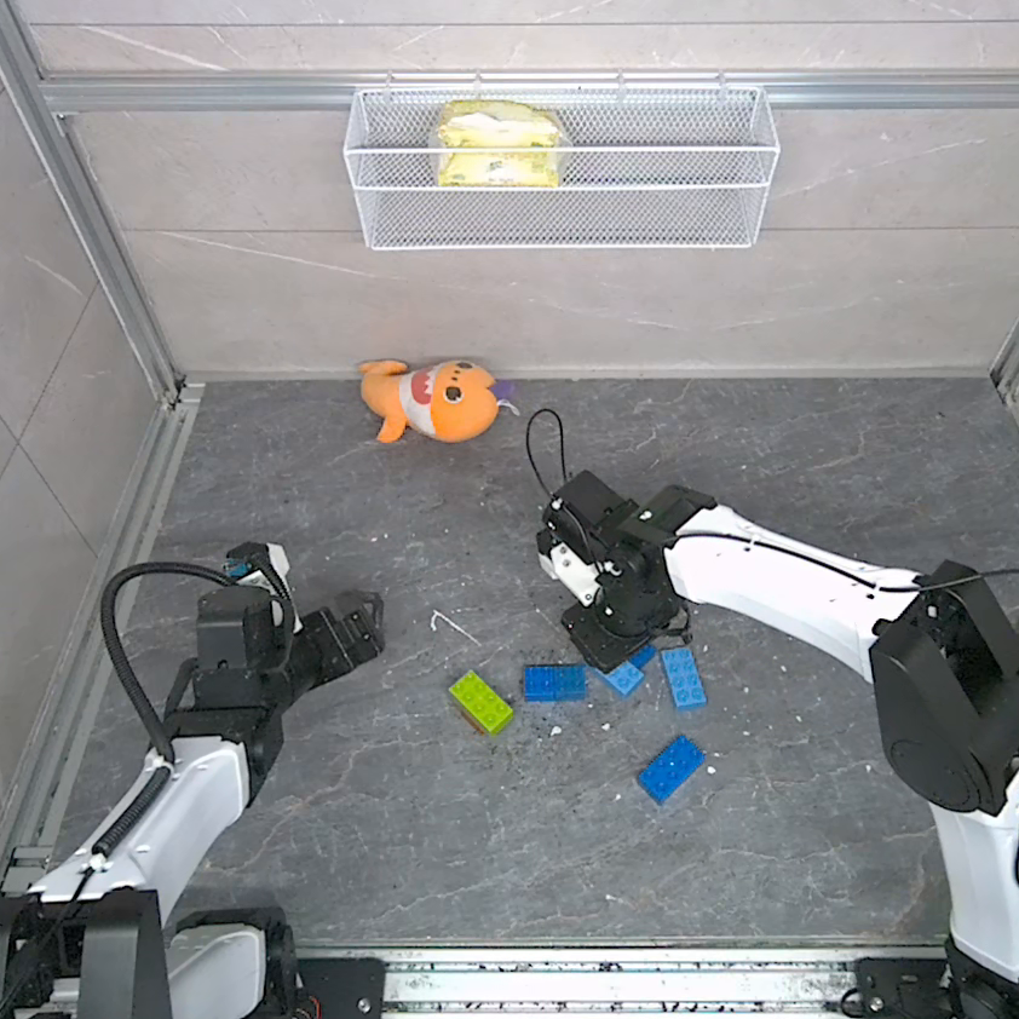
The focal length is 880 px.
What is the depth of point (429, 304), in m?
1.182
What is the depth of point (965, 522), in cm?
108.6
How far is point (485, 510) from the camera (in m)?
1.094
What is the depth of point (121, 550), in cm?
111.4
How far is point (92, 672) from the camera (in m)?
0.977
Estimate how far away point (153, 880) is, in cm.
47.6
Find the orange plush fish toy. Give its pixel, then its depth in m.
(454, 402), 1.083 m
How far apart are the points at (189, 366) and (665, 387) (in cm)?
67.8
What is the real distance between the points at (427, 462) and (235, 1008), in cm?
65.0
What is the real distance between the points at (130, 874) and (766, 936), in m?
0.571
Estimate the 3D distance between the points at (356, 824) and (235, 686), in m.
0.253
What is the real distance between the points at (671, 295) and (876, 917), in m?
0.742
